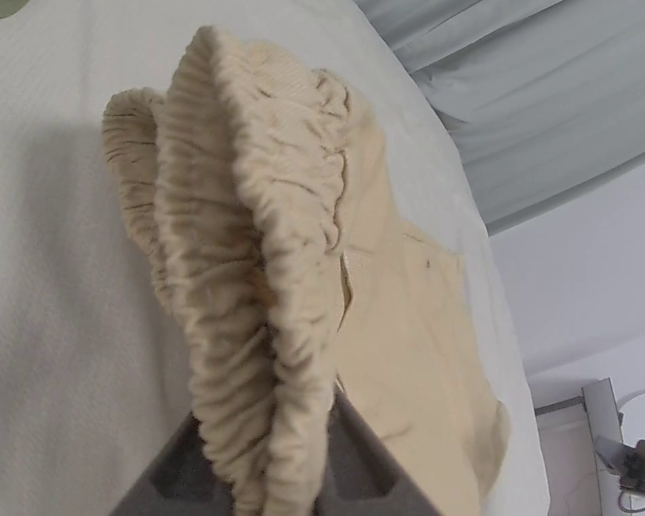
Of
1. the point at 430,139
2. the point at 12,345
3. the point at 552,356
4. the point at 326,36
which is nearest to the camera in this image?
the point at 12,345

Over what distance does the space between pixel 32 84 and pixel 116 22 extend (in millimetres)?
68

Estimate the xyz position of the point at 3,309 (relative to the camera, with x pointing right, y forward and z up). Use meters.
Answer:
(-0.090, 0.078, -0.020)

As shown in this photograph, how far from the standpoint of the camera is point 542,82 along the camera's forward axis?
48.08 inches

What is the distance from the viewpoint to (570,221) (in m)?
1.867

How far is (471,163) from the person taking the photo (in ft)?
5.382

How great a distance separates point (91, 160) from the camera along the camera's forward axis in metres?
0.112

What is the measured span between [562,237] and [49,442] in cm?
233.8

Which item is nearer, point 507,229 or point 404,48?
point 404,48

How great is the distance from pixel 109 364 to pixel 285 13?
379mm

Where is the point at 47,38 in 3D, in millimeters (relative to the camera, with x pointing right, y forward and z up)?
(-115, 101, 89)

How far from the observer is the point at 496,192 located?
1.821 meters

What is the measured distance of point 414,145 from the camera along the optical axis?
0.639 meters

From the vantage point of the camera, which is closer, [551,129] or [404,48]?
[404,48]

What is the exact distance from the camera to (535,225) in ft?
6.545

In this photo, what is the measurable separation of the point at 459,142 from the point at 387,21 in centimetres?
67.9

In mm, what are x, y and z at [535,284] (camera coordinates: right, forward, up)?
(1246, 1964, -194)

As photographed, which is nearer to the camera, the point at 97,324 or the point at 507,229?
the point at 97,324

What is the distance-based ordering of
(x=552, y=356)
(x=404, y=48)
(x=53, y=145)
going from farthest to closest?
(x=552, y=356)
(x=404, y=48)
(x=53, y=145)

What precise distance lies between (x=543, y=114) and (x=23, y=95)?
1.772 m

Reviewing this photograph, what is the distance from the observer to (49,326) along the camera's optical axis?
0.293ft

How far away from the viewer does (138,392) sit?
10.9cm

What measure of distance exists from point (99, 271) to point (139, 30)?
133 millimetres
